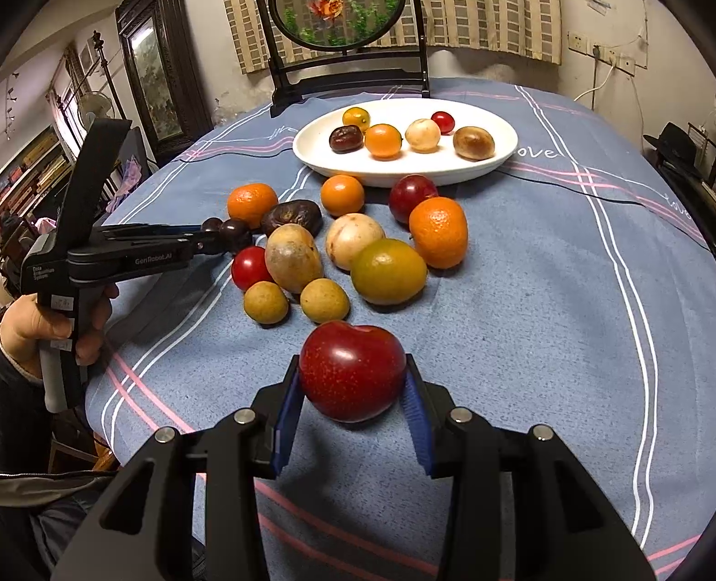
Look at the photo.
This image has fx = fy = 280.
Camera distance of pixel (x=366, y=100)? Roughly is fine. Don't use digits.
Forty-nine centimetres.
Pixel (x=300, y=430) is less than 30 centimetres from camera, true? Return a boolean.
True
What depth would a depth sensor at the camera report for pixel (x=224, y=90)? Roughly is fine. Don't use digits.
One hundred twenty-one centimetres.
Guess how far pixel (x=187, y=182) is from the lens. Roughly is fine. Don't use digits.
Thirty-six centimetres.
